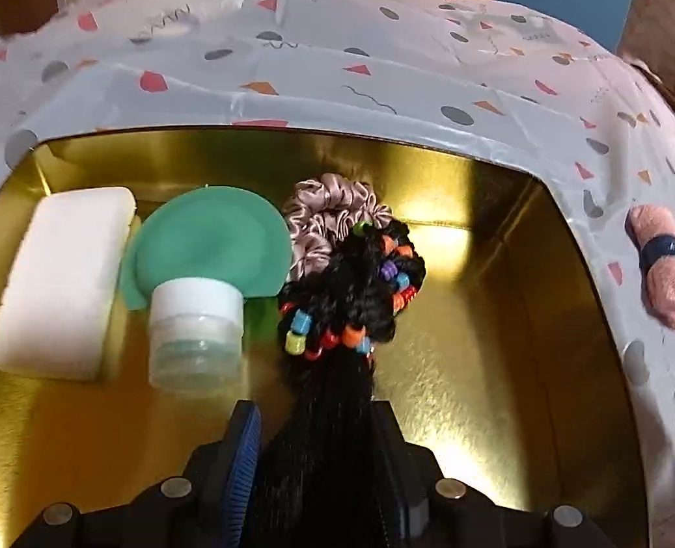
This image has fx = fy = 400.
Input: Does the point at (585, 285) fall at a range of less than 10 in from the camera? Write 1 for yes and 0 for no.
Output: 1
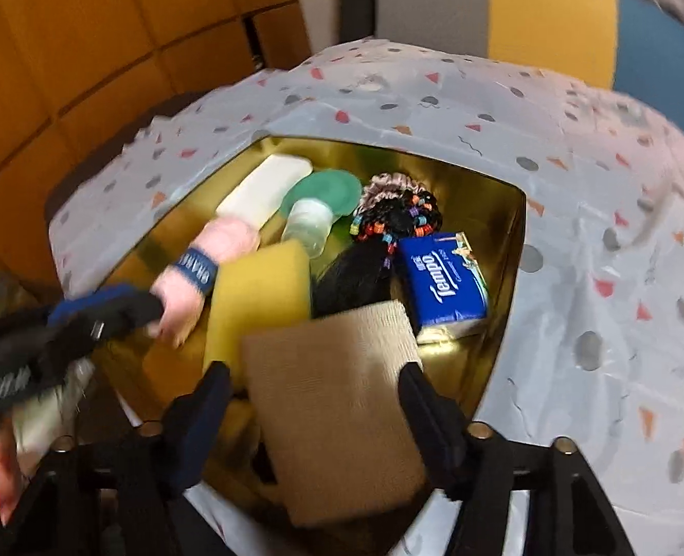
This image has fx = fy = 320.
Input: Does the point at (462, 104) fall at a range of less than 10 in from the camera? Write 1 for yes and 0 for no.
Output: 0
